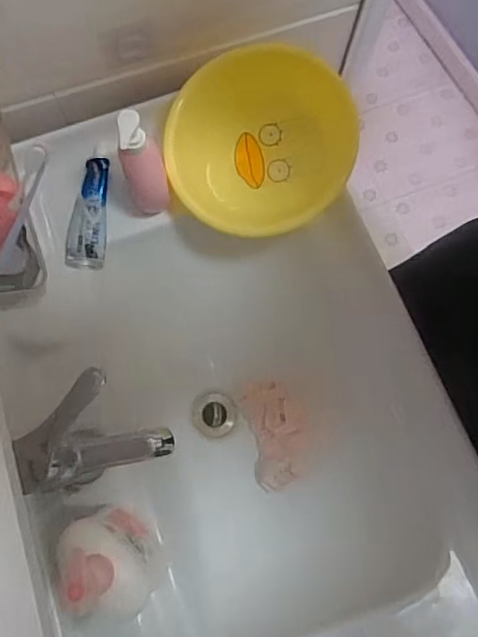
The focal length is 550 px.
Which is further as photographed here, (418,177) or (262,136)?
(418,177)

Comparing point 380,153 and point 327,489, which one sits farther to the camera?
point 380,153

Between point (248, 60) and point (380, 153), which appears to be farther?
point (380, 153)

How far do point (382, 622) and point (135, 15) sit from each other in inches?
27.92

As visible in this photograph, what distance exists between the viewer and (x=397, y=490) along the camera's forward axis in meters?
0.702

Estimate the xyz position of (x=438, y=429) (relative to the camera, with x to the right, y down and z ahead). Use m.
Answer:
(0.246, 0.135, 0.711)

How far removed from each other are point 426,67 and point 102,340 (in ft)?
4.543

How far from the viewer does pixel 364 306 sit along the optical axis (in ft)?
2.433

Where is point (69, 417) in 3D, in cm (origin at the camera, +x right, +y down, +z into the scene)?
(-14.2, 8.1, 46.6)

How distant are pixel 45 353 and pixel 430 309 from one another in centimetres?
44.4

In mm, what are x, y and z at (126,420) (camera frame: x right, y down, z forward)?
(-145, 128, 716)

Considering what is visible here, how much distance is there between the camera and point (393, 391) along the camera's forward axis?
73.1 cm

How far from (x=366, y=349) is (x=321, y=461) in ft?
0.503

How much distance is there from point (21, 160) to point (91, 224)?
0.420ft

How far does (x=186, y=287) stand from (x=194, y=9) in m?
0.340

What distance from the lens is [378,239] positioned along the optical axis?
1524 mm

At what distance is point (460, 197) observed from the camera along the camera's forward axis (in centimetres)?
151.7

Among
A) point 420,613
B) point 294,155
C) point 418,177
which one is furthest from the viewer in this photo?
point 418,177

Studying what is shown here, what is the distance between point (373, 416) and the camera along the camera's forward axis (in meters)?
0.729

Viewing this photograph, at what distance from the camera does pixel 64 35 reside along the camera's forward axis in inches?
23.15

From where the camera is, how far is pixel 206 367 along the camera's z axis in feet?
2.413

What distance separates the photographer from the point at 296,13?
664 mm

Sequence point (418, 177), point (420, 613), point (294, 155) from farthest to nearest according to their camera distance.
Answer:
point (418, 177)
point (294, 155)
point (420, 613)
